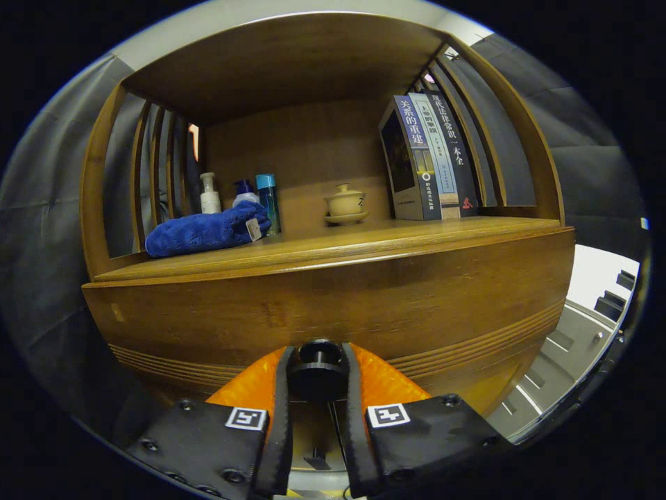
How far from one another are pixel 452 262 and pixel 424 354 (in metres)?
0.080

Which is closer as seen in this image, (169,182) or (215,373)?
(215,373)

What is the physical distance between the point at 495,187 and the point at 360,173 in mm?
313

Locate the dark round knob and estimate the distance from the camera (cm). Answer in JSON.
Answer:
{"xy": [318, 374], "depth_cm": 10.4}

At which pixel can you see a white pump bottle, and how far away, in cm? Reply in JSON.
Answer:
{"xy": [210, 194], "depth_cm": 44.0}

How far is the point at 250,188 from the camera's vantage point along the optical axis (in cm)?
45.1

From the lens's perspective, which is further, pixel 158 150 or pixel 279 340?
pixel 158 150

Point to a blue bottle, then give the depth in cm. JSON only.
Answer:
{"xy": [267, 198], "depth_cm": 44.3}

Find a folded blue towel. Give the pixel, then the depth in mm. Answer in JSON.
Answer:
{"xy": [206, 230], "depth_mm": 261}

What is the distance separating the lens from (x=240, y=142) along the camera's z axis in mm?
479

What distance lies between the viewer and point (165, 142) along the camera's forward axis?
320mm

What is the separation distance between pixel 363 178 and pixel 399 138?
0.178 m

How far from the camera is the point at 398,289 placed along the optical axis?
0.136 meters

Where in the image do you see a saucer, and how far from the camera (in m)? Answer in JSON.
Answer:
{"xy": [345, 218], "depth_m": 0.422}

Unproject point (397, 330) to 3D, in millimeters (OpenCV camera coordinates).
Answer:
(44, 61, 140)

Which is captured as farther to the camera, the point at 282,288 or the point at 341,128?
the point at 341,128

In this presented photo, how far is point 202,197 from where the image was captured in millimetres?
435

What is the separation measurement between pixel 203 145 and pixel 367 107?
0.440 m

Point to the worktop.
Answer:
(423, 233)

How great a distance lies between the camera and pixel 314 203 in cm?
50.8

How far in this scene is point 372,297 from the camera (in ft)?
0.447

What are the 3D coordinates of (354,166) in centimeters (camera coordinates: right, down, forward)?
(5.2, -22.4, 49.9)

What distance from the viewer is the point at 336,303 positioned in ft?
0.447
